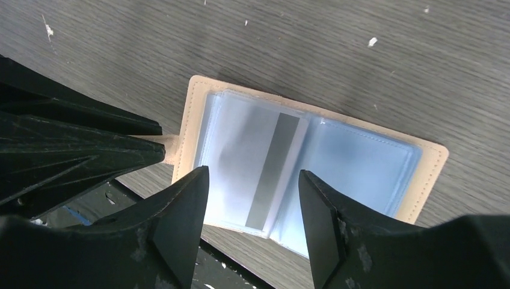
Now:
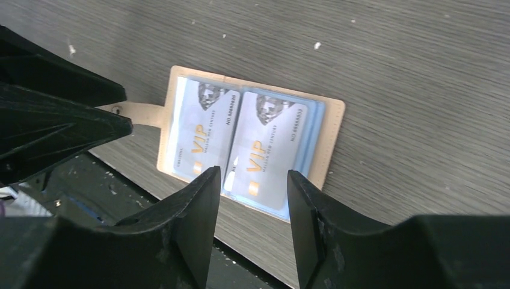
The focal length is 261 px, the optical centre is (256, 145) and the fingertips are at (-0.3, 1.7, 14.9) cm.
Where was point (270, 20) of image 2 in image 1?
[310, 4]
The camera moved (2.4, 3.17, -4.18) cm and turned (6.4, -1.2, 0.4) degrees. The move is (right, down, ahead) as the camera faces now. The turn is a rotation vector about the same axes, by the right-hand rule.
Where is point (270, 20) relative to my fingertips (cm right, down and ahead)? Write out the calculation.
Match in image 1: (310, 4)
Lens distortion: small
With the camera's turn undone = (310, 4) rotated by (-6.4, 1.2, -0.4) degrees = (312, 39)
Shift in x = 312 - 270 = 42 px
Pixels from centre = 312 - 256 = 56 px
Depth = (focal length * move right - pixels from centre * move ahead) / shift = (261 * 2.4 - 56 * (-4.18)) / 42 = (626.4 - (-234.08)) / 42 = 860.48 / 42 = 20.5 cm
Right of the camera = (x - centre x) * depth / focal length = (270 - 256) * 20.5 / 261 = 1.1 cm
Down from the camera = (y - centre y) * depth / focal length = (20 - 145) * 20.5 / 261 = -9.8 cm
From the fingertips = (right, down, depth) - fingertips = (1.1, -9.8, 20.5) - (-0.3, 1.7, 14.9) = (1.4, -11.5, 5.6) cm
Is that point where the fingertips would close? no
